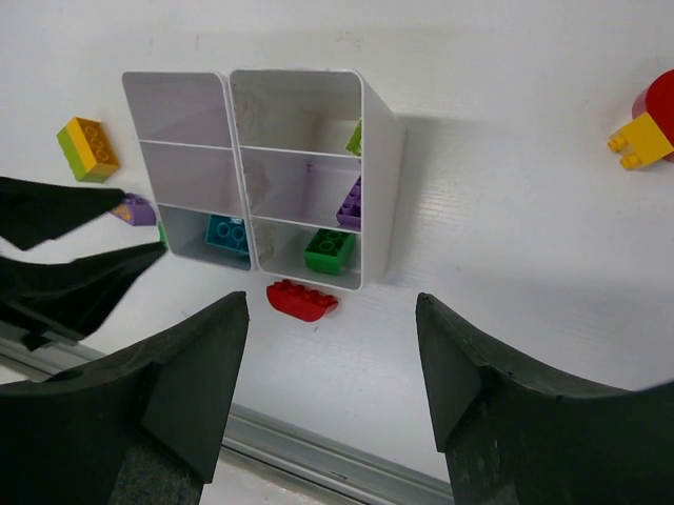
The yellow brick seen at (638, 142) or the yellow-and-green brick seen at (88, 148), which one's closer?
the yellow brick
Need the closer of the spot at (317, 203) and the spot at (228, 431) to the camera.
the spot at (317, 203)
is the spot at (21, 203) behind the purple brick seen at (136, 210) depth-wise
no
